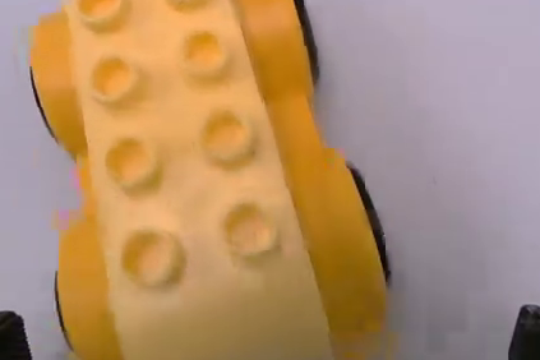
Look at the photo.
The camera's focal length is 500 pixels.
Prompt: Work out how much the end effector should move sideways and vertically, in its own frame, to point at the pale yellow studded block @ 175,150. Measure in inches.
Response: Left: 0.6 in, up: 1.5 in

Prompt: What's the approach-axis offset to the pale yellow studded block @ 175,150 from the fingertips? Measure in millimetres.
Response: About 5 mm

